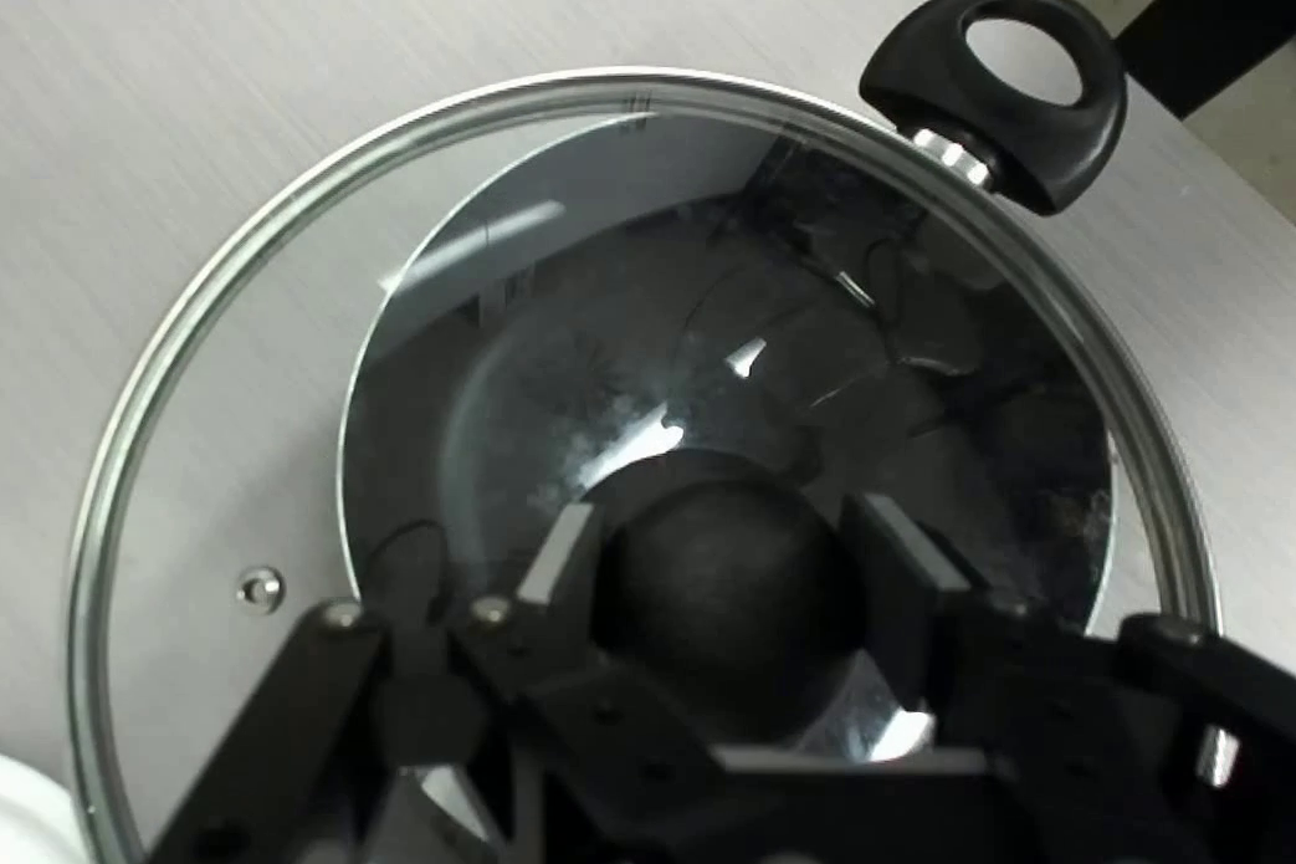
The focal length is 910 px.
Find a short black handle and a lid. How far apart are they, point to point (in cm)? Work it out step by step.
Short black handle: at (1040, 141), depth ≈ 30.0 cm
Lid: at (631, 287), depth ≈ 23.3 cm
Offset across the image ≈ 15.3 cm
Depth offset = 30.0 - 23.3 = 6.7 cm
Total distance = sqrt(offset across the image^2 + depth offset^2) = sqrt(15.3^2 + 6.7^2) = 16.7 cm
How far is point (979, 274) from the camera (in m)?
0.234
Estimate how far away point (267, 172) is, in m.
0.435
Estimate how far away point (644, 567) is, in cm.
15.6
